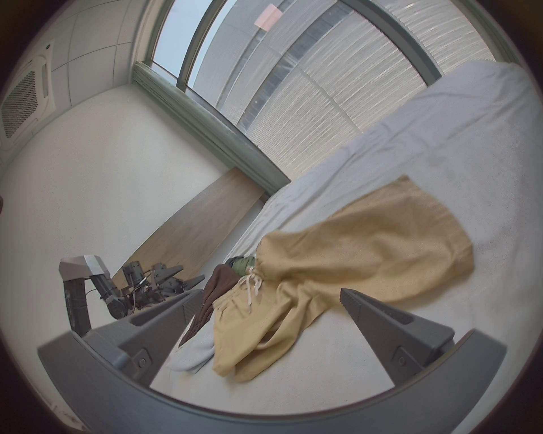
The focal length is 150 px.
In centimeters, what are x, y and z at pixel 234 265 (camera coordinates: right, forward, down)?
(-14.0, 53.0, 18.2)

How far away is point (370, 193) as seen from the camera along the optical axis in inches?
11.69

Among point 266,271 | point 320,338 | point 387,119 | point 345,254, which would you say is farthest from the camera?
point 387,119

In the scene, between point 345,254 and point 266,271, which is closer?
point 345,254

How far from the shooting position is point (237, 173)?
136.4 centimetres

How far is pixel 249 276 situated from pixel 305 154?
108.4 centimetres

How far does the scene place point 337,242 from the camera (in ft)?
0.782

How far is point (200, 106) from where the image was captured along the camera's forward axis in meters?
1.078

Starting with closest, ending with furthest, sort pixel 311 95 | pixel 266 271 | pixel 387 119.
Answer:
pixel 266 271 → pixel 387 119 → pixel 311 95

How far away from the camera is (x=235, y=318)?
0.320 metres

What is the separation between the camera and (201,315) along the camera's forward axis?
0.412 m

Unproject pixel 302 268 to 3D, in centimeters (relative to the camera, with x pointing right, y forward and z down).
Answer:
(5.5, 25.2, 9.1)

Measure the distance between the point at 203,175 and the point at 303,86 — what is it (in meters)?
1.098

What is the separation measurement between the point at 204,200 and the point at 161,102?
135.3 cm

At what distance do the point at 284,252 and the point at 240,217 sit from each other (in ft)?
3.004

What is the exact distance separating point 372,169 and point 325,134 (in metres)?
0.797

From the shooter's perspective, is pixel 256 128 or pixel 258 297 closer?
pixel 258 297

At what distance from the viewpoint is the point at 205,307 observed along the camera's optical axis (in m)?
0.422

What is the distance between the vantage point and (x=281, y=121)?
1060mm

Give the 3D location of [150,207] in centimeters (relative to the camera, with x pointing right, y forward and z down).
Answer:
(-88.3, 88.6, -7.1)

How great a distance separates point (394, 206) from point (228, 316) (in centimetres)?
43.0

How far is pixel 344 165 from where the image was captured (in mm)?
551
